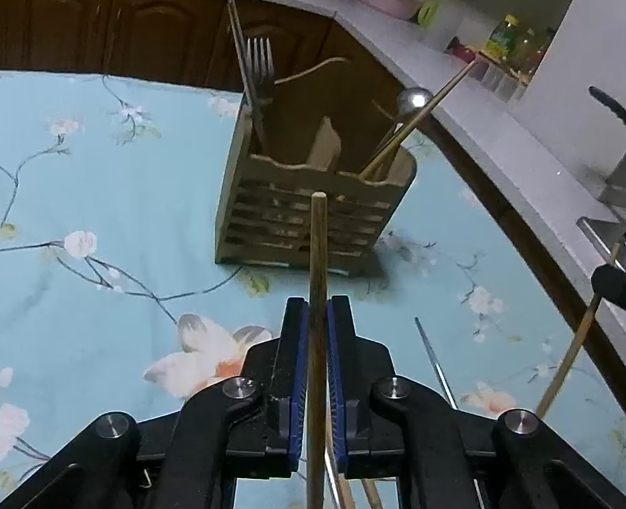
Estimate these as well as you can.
**Question:** Between the wooden chopstick at [317, 261] and the floral cloth at [19, 248], which is further from where the shot was taken?
**Answer:** the floral cloth

**Question:** How far does the spoon at [414, 100] lie from the point of view of this shot?
**Answer:** 13.9in

**Question:** How far does the fork at [260, 60] lie from the point of view of this shot?
**Answer:** 12.3in

**Question:** Tell me how far into the scene the metal chopstick at [437, 368] sits, measured from the camera.
**Answer:** 14.4in

**Question:** What's the depth to the wooden slatted utensil holder at [282, 176]?
**Answer:** 12.2in

**Question:** Distance from camera to pixel [204, 41] minus distance to pixel [408, 215]: what is it?
**Answer:** 24.4in

**Question:** How far off is the wooden chopstick at [317, 261] from the fork at [260, 60]?
**Answer:** 9.7in

**Question:** Guess how far pixel [213, 50] is from the lens.
**Answer:** 46.5in

